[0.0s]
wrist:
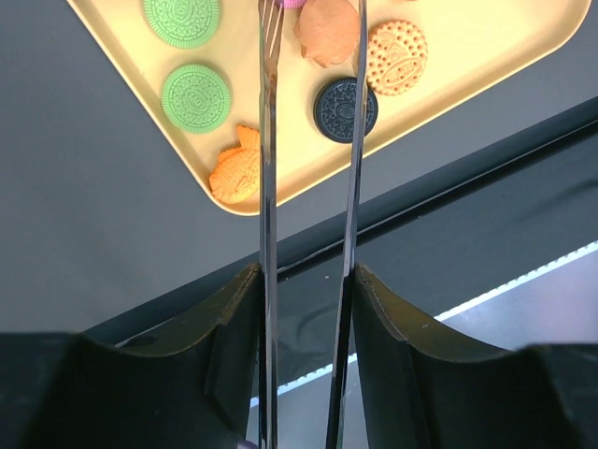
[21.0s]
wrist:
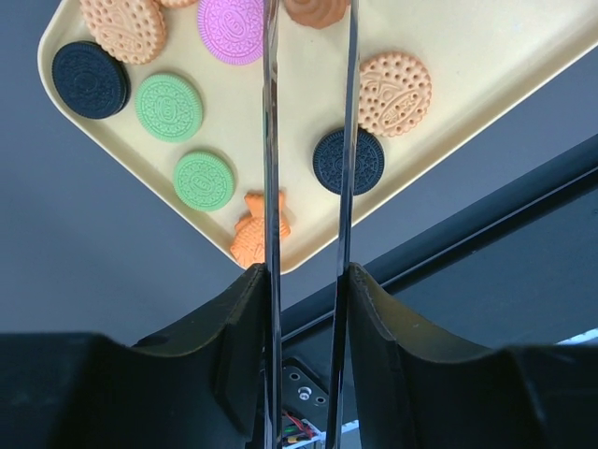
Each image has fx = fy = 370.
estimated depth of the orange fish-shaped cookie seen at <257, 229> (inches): 10
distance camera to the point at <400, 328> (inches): 3
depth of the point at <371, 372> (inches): 3
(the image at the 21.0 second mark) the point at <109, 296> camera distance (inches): 13
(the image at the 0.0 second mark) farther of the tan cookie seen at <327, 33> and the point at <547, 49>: point at <547, 49>
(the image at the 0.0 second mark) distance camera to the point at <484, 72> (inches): 11
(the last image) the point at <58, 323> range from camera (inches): 14
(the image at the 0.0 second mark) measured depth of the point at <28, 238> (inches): 11
